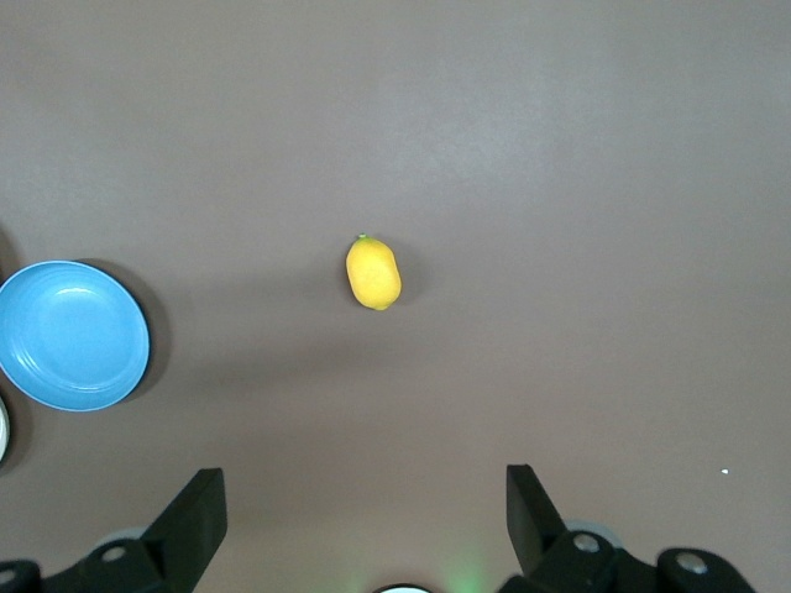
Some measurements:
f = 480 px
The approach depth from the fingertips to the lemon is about 394 mm.
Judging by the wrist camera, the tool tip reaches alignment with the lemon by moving up.
